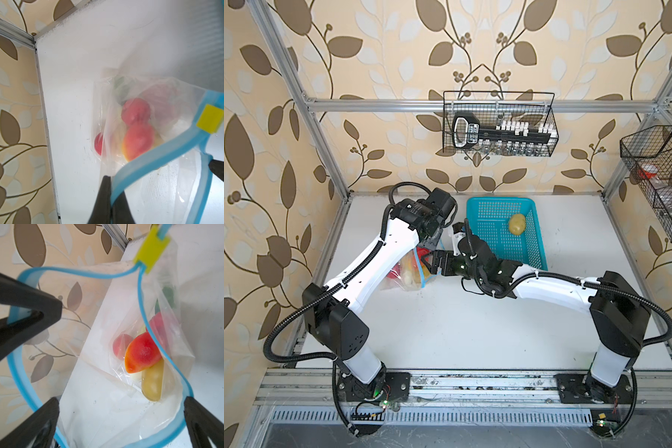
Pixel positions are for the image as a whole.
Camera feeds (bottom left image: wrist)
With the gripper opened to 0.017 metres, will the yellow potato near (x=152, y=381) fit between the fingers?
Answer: No.
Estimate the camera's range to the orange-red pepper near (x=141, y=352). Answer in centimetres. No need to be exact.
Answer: 21 centimetres.
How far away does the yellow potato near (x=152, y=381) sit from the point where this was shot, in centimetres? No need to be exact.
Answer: Close to 21 centimetres.
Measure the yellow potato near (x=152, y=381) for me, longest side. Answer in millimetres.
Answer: Roughly 60 millimetres at its longest.
